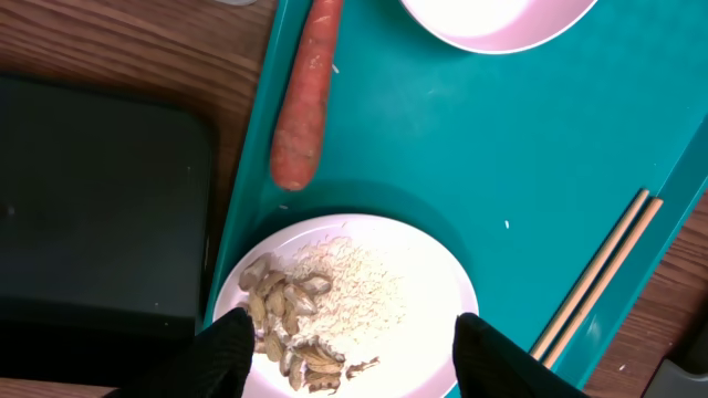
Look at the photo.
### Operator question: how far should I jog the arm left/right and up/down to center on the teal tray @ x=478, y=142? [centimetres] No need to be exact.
8 to the right, 0 up

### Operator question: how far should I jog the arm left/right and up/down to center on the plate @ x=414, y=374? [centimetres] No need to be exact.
5 to the right, 18 down

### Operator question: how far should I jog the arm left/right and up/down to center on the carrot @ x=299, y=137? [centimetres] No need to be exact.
3 to the left, 1 up

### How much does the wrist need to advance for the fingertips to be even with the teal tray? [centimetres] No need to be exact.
16

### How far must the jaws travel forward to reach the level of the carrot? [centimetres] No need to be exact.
13

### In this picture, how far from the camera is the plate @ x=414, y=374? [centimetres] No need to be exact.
28

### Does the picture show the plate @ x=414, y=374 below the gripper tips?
yes

